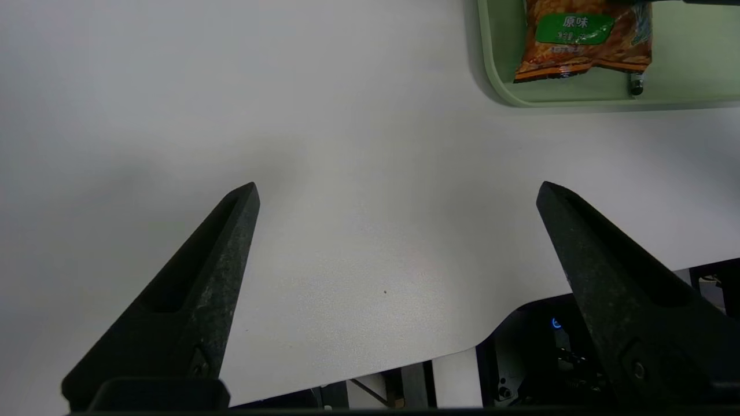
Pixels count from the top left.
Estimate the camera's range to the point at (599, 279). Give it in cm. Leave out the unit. 9.1
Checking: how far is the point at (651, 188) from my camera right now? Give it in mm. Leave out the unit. 310
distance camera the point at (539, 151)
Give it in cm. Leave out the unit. 28.1
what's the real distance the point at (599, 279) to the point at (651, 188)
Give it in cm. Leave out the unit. 28.5
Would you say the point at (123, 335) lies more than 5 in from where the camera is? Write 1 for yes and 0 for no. 0
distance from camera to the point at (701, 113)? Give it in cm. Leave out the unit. 32.7
